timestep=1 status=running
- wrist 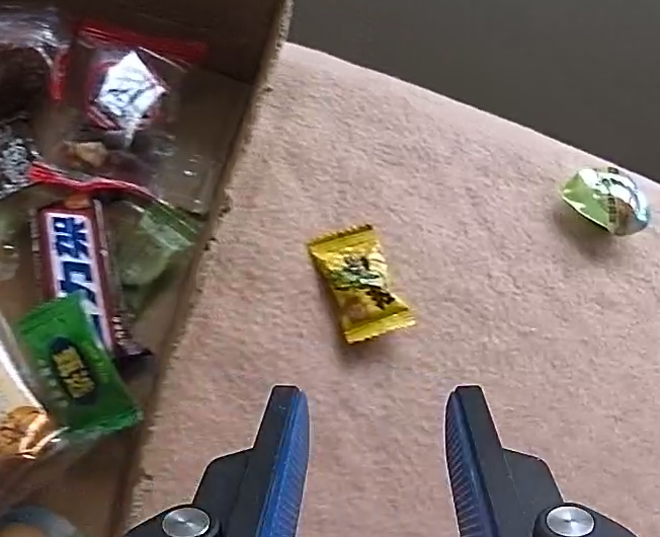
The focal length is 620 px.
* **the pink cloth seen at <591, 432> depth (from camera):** 254 mm
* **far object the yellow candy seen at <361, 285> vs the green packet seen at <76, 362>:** the yellow candy
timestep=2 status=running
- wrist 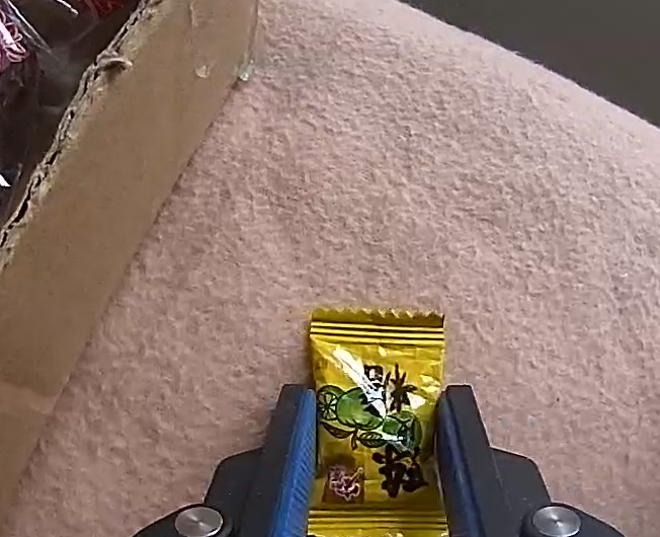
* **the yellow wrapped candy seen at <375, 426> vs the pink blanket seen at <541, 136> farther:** the pink blanket
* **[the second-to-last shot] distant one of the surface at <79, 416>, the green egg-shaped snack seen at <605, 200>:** the green egg-shaped snack seen at <605, 200>
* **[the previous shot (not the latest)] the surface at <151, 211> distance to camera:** 229 mm
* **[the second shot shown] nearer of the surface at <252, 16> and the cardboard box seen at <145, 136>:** the cardboard box seen at <145, 136>
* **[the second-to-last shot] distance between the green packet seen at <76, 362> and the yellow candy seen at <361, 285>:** 113 mm
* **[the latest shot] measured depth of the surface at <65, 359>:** 109 mm
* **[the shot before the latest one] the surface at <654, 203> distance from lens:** 329 mm
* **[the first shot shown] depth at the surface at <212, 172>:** 251 mm
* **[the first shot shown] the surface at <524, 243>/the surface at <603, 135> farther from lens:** the surface at <603, 135>
